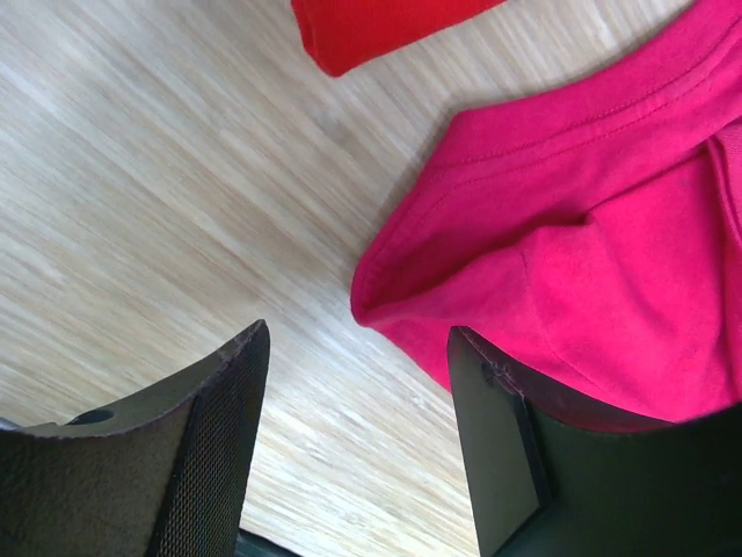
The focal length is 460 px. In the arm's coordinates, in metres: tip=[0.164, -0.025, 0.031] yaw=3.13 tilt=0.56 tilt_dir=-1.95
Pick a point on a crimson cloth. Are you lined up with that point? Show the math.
Crimson cloth: pixel (568, 225)
Where the gripper would land: (349, 310)
Error right in the picture: about 0.084 m
Error up in the picture: about 0.030 m
Picture right, in the arm's axes = (cos(yaw), sin(yaw)) = (cos(3.13), sin(3.13)) = (-1.000, 0.012)
Picture up, in the arm's axes = (-sin(yaw), cos(yaw)) = (-0.012, -1.000)
Move = error right * picture right + error up * picture up = 0.084 * (-1.000, 0.012) + 0.030 * (-0.012, -1.000) = (-0.084, -0.029) m
Target = tip + move = (0.164, -0.025) + (-0.084, -0.029) = (0.080, -0.054) m
Length of the move = sqrt((-0.084)^2 + (-0.029)^2) = 0.089 m
Lined up (within 0.02 m)? 0.089 >= 0.02, so no
